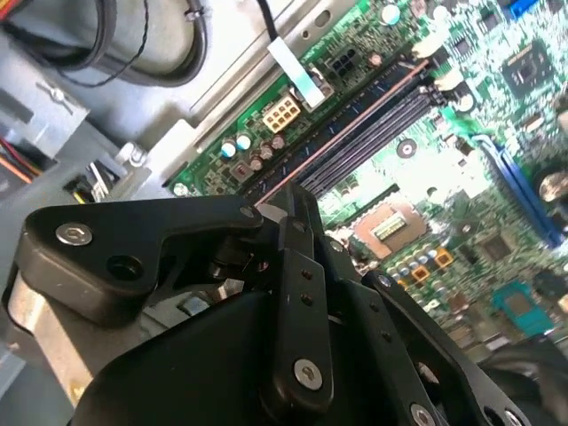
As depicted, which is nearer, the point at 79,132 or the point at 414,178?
the point at 79,132

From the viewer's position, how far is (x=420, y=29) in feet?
0.57

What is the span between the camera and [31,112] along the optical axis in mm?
152

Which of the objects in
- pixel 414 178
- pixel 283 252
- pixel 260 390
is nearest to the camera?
pixel 260 390

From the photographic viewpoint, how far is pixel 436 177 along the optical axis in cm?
21.7

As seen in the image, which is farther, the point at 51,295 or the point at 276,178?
the point at 276,178

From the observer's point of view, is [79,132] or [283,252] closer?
[283,252]

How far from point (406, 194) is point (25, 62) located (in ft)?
0.68

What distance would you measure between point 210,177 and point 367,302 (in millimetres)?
147

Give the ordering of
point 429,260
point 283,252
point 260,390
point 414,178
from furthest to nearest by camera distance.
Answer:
point 429,260, point 414,178, point 283,252, point 260,390

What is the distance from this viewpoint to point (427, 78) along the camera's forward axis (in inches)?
7.13

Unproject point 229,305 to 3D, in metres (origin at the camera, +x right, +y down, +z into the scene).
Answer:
(-0.012, 0.021, 0.080)

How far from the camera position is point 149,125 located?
21.3 cm

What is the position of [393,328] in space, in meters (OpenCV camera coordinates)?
(0.027, 0.029, 0.086)

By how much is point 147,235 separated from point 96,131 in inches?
6.08

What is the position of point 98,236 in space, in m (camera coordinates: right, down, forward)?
(-0.038, 0.005, 0.072)

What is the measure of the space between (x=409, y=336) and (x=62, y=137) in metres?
0.16

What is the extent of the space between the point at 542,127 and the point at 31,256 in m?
0.25

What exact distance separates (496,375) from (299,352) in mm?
215

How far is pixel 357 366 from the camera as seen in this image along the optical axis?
0.08m

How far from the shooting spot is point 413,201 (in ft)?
0.74

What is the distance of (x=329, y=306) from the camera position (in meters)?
0.10

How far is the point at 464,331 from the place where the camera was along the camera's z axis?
0.919 ft
